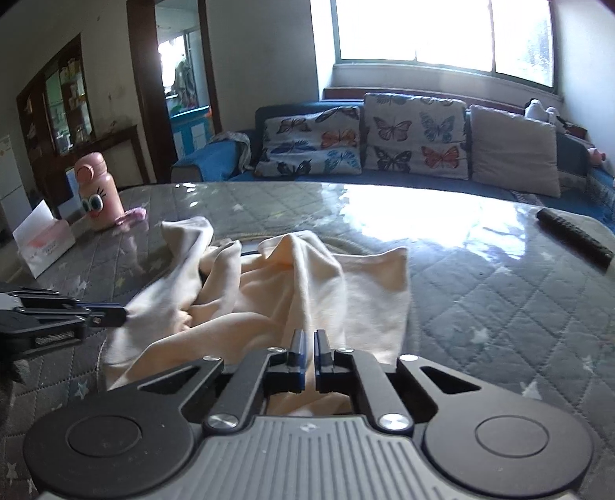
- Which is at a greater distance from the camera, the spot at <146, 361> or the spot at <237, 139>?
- Probably the spot at <237, 139>.
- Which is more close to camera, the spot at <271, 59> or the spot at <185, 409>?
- The spot at <185, 409>, by the look of it.
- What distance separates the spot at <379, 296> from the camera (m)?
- Approximately 0.27 m.
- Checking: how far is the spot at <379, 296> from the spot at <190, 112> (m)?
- Around 3.43 m.
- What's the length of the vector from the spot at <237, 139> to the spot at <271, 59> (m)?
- 0.66 m or so.
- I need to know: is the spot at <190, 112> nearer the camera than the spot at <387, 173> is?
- no
